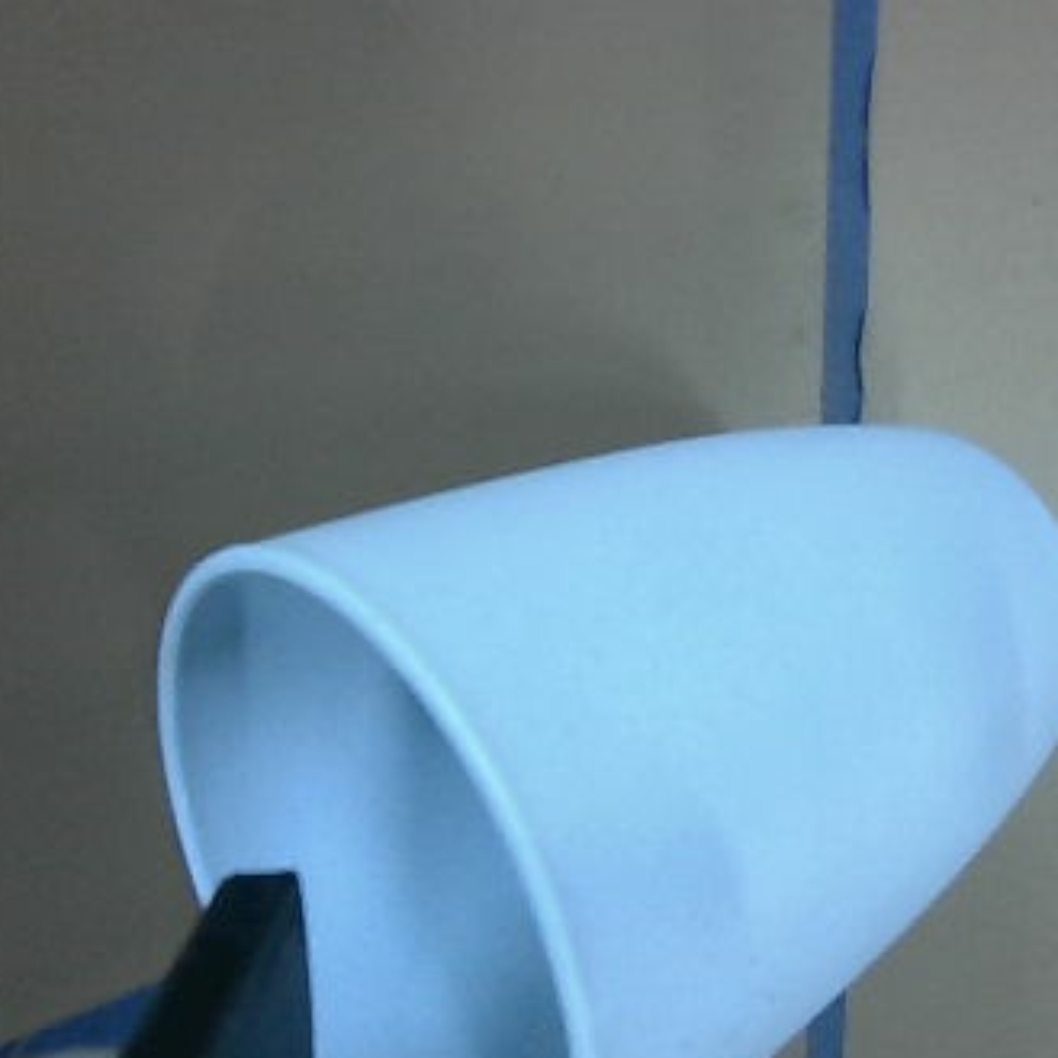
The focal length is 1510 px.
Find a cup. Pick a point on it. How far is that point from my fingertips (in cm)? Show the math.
Where the fingertips would meet: pixel (755, 900), depth ≈ 15.9 cm
Cup: pixel (609, 747), depth ≈ 14.3 cm
Forward = object depth − fingertip depth = 14.3 − 15.9 = -1.6 cm
Right of the fingertips ≈ -1.5 cm
Down from the fingertips ≈ -1.8 cm
Straight-line distance = √(forward² + right² + down²) = √((-1.6)² + (-1.5)² + (-1.8)²) = 2.8 cm
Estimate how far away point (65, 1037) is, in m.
0.188
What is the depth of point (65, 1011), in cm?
18.7
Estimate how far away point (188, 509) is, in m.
0.181
